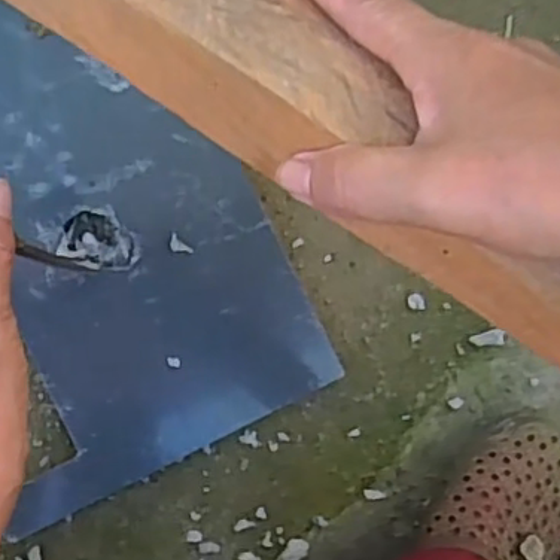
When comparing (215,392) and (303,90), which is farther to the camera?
(215,392)

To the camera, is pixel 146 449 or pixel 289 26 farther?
pixel 146 449

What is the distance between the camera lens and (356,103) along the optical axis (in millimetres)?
275

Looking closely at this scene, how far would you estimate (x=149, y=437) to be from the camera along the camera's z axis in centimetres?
50.8

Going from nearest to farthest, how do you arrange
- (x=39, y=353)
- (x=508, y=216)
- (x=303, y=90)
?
(x=508, y=216)
(x=303, y=90)
(x=39, y=353)

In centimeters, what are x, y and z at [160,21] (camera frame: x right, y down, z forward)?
(-3.9, -8.1, 27.6)

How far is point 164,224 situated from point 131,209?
0.073 feet

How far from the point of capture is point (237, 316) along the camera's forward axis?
0.527 metres

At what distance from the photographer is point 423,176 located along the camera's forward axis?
24.8cm

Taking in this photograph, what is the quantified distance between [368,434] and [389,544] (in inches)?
2.75

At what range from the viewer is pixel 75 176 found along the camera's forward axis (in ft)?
1.714

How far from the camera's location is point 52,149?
52.2 centimetres

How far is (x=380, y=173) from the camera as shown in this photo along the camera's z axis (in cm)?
25.3

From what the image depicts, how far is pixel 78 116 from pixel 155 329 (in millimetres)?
140

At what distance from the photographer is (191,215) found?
0.531 m

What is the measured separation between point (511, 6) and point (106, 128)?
11.45 inches

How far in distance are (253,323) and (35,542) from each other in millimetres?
189

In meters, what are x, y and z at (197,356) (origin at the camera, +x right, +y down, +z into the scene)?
(-0.052, 0.048, 0.519)

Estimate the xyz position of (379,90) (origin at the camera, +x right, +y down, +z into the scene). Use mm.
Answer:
(30, -58, 279)

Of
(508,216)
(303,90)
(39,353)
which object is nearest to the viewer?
(508,216)

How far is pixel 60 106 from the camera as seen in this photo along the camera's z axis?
52.7 cm

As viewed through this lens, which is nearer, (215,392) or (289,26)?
(289,26)

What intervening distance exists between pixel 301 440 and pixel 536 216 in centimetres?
33.0
